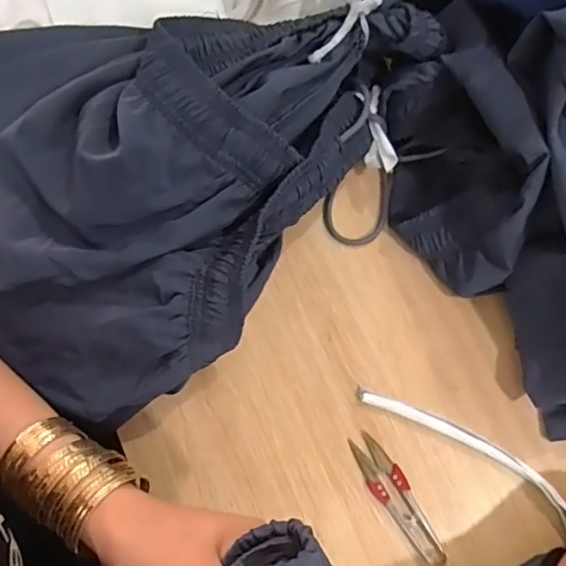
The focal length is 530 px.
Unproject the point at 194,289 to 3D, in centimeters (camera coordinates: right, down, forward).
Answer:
(-6.1, 0.4, 36.1)

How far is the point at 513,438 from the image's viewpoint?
0.415 metres

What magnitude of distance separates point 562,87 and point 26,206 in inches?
14.62

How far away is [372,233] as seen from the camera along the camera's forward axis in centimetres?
45.0

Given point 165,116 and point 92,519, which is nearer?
point 92,519

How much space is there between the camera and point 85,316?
1.200 feet

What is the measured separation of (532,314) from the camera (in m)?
0.405

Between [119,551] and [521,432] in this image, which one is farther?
[521,432]

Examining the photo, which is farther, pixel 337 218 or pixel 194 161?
pixel 337 218

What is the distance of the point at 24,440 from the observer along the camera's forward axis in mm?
294

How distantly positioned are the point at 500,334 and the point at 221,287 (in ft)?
0.764

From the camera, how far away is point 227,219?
384 millimetres

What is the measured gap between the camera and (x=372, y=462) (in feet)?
1.325

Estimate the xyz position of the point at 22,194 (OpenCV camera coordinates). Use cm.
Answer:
(-19.2, -6.5, 38.2)

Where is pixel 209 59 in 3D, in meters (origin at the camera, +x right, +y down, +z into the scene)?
(-0.053, -0.161, 0.386)

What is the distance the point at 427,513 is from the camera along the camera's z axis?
39.9 centimetres

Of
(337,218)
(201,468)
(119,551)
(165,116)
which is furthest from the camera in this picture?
(337,218)

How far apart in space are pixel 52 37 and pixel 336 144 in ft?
0.738

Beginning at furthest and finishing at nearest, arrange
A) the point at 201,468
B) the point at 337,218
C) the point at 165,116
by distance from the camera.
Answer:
1. the point at 337,218
2. the point at 201,468
3. the point at 165,116

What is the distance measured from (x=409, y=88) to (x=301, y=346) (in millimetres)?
214

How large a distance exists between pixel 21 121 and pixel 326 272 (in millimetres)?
258

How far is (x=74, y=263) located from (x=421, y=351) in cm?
27.2

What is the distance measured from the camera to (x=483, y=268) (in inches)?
15.75
